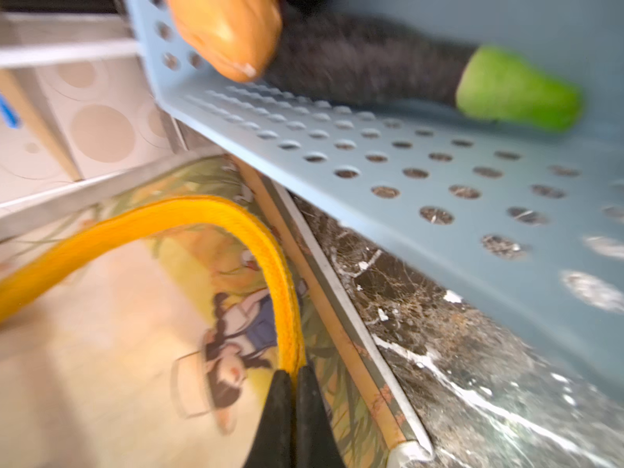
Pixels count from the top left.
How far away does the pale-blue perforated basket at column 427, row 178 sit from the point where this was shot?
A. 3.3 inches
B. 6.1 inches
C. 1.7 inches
A
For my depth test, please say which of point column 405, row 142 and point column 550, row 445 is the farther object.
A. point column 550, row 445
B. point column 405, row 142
A
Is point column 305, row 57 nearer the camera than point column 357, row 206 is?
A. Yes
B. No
B
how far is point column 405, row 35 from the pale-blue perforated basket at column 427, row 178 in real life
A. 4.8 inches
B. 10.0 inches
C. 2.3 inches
C
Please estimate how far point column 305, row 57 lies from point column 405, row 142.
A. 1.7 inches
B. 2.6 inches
B
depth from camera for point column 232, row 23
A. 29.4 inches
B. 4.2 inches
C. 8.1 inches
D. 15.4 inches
B
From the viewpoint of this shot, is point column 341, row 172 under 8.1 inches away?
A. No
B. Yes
B
